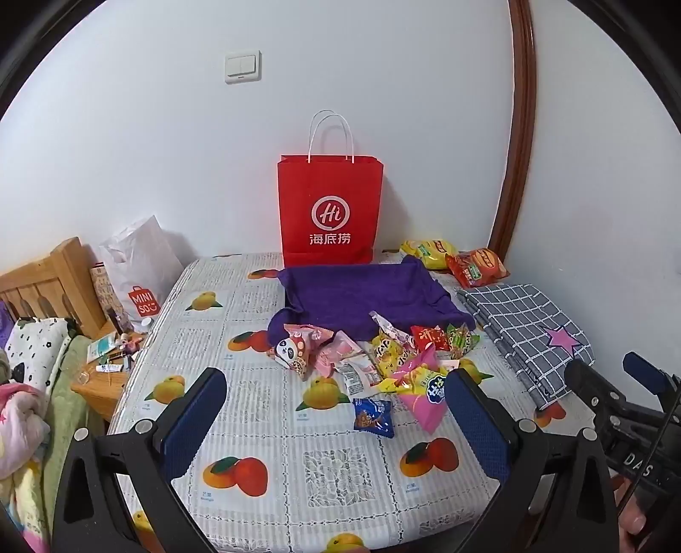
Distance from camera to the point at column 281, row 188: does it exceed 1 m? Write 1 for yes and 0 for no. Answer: 0
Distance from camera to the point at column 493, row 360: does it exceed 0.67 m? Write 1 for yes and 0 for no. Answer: 0
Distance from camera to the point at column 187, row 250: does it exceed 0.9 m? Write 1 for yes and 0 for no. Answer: 0
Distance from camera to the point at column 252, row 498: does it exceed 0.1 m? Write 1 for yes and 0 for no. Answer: 1
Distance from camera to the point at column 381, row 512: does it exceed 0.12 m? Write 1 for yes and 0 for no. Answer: 1
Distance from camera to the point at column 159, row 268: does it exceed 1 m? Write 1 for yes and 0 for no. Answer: 0
